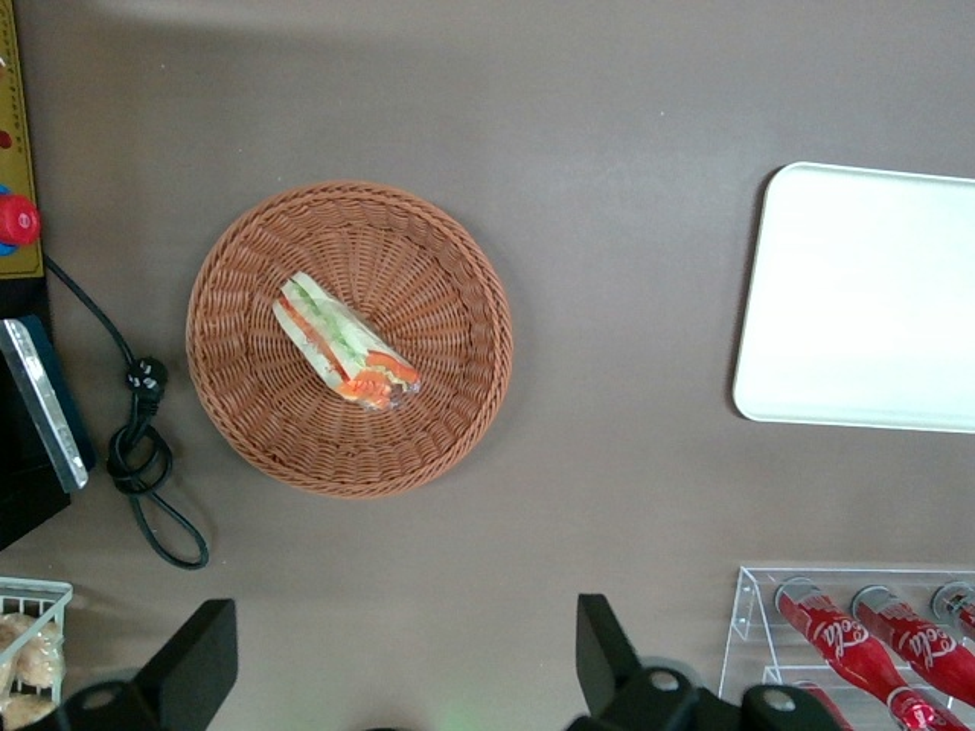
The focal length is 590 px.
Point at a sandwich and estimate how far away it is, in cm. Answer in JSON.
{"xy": [346, 343], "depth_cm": 48.0}
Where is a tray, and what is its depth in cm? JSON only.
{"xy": [869, 297], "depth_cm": 61.6}
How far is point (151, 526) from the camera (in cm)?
60.9
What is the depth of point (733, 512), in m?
0.66
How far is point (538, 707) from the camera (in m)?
0.69
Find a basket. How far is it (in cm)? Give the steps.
Location: (444, 259)
Edges: (186, 339), (511, 339)
Span in the image = 511 - 186 = 325 px
Actual span ~ 29.1 cm
Distance = focal length * actual span / span in the image = 590 * 29.1 / 325 = 52.8 cm
